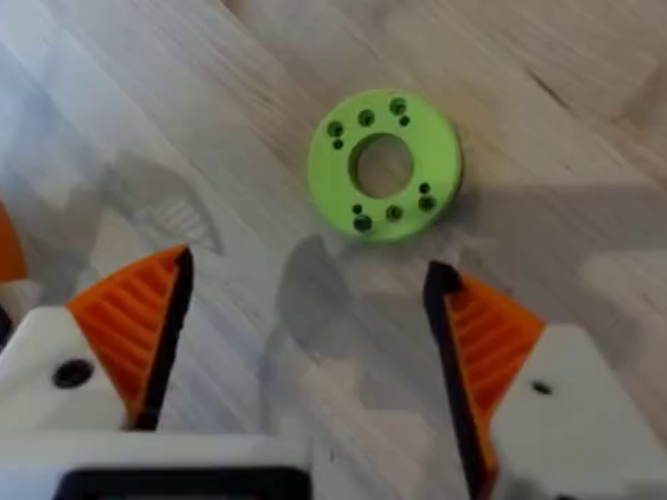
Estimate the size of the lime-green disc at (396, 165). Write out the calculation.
Actual size: about 8.7 cm
Endpoints: (309, 165), (460, 165)
Apparent size = 460 - 309 = 151 px
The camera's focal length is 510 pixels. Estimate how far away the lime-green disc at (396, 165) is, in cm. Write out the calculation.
Distance = focal length * actual size / apparent size = 510 * 8.7 / 151 = 29.4 cm
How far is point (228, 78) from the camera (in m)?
0.338
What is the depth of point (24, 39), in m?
0.382
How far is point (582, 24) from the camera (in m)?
0.278
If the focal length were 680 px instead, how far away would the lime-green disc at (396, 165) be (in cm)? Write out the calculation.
Distance = focal length * actual size / apparent size = 680 * 8.7 / 151 = 39.2 cm
